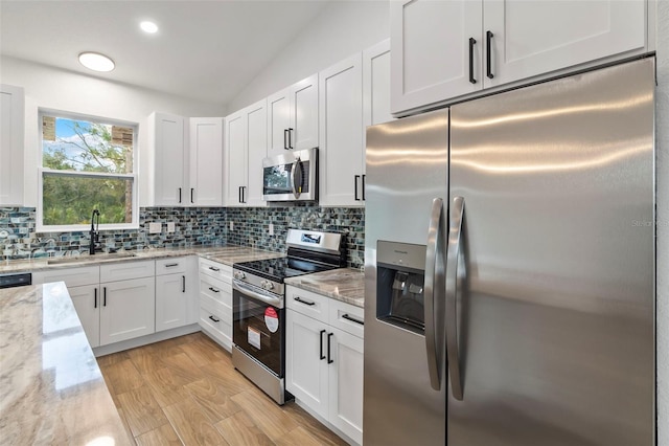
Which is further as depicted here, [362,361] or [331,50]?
[331,50]

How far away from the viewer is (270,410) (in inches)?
87.4

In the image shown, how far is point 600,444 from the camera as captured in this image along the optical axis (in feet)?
2.93

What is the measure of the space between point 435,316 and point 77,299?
10.3ft

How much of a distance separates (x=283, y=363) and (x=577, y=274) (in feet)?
6.08

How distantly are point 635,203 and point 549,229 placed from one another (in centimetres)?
20

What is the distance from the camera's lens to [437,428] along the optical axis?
1234 mm

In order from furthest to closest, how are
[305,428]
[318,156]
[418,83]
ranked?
[318,156], [305,428], [418,83]

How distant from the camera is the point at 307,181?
2.46 meters

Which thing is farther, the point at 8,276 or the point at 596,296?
the point at 8,276

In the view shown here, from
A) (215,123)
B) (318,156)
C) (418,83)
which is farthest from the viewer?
(215,123)

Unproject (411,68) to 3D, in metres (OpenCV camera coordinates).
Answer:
(0.35, -0.70, 1.46)

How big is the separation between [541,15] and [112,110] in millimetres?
3924

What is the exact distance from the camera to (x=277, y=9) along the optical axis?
2826mm

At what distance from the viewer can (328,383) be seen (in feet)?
6.25

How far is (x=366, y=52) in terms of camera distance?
6.70 feet

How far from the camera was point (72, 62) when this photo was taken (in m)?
3.09

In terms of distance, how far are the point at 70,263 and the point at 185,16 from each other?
2.35m

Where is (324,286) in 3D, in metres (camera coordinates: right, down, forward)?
(-0.06, 0.39, 1.98)

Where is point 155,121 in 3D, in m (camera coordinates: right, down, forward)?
(-1.93, -1.09, 3.49)

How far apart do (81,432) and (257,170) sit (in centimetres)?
265

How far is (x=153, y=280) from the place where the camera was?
10.7ft
